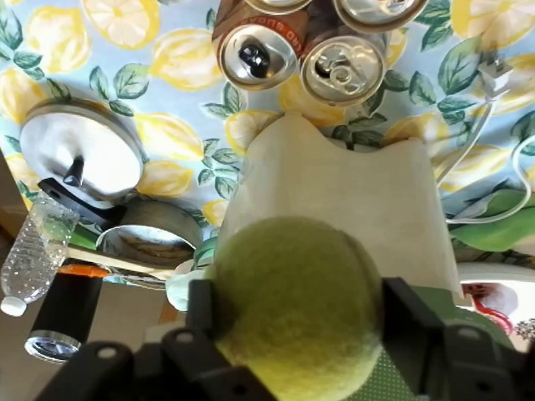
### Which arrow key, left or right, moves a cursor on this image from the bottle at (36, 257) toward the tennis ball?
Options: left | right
right

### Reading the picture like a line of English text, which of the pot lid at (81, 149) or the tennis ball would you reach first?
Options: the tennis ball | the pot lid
the pot lid

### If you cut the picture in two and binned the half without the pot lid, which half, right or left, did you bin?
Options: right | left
right

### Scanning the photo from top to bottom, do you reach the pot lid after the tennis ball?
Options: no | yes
no

